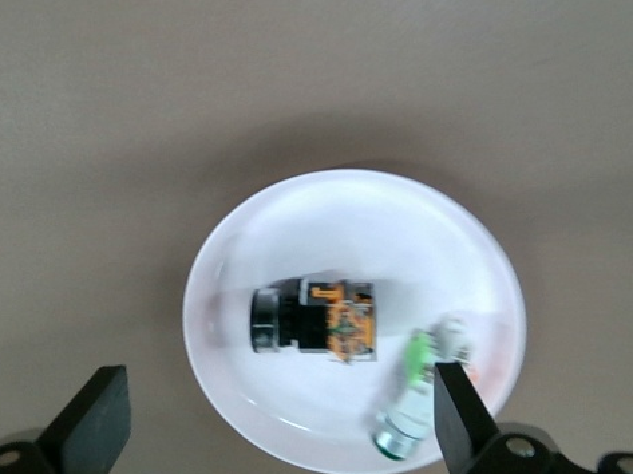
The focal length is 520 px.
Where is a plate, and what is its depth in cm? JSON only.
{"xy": [379, 228], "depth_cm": 28.0}
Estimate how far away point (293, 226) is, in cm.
28.4
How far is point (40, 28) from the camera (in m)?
0.276
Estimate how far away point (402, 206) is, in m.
0.273
